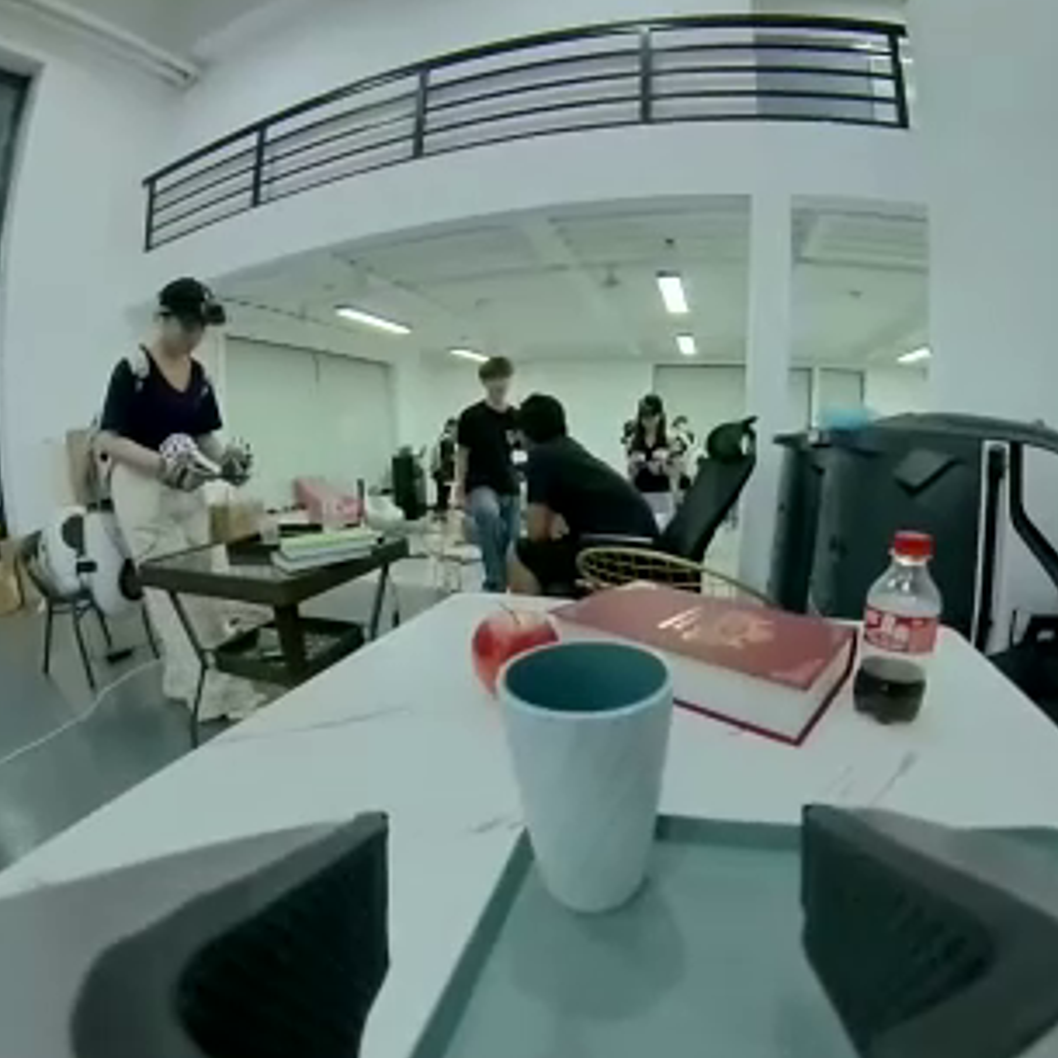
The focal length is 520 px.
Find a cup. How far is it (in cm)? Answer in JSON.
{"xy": [591, 764], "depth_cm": 20.3}
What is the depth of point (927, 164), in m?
2.144
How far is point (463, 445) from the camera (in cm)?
326.5
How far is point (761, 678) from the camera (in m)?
0.393
